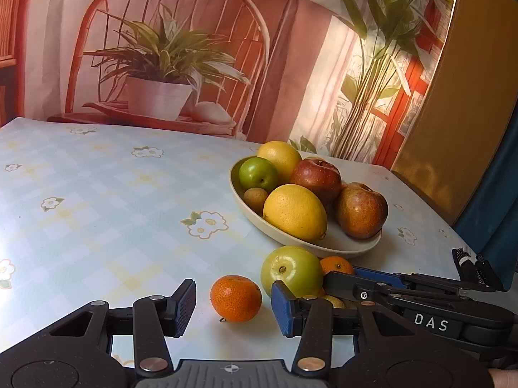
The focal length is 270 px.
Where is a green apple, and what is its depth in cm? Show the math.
Location: (292, 265)
Opposite edges: (261, 269), (322, 273)
Apparent size = √((322 − 261)² + (273 − 269)²) = 61 px
True size ≈ 4.5 cm
Depth = focal length × true size / apparent size = 270 × 4.5 / 61 = 19.9 cm
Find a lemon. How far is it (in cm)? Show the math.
Location: (292, 207)
Opposite edges: (268, 196), (326, 225)
Apparent size = √((326 − 268)² + (225 − 196)²) = 65 px
True size ≈ 6.1 cm
Depth = focal length × true size / apparent size = 270 × 6.1 / 65 = 25.3 cm
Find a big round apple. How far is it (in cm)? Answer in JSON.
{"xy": [361, 208], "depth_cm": 26.5}
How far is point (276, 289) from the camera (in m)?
0.133
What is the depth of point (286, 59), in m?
0.496
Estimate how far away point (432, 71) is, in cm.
52.1
